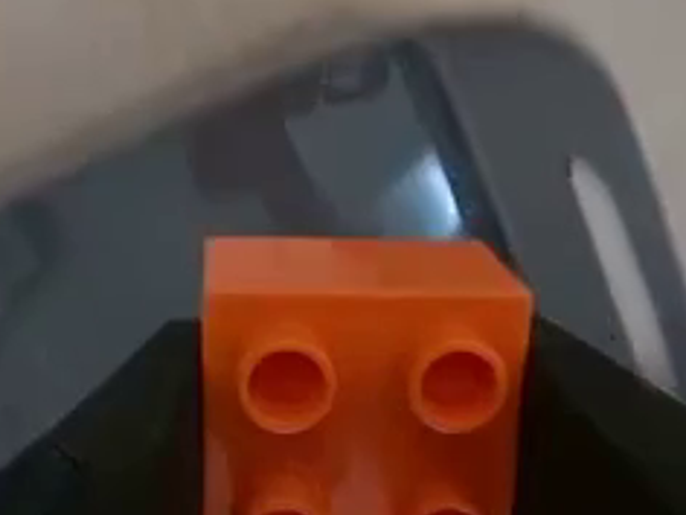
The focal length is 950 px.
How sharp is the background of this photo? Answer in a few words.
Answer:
Blurry and soft.
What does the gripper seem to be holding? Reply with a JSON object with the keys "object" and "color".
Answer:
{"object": "toy building block", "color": "orange"}
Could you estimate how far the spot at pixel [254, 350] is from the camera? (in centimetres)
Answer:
8.6 centimeters.
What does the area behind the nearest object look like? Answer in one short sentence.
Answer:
There is a shiny dark grey tray-like object with a rounded corner and a slot in its rim, on a pale beige surface.
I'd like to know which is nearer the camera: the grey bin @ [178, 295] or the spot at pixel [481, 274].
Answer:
The spot at pixel [481, 274].
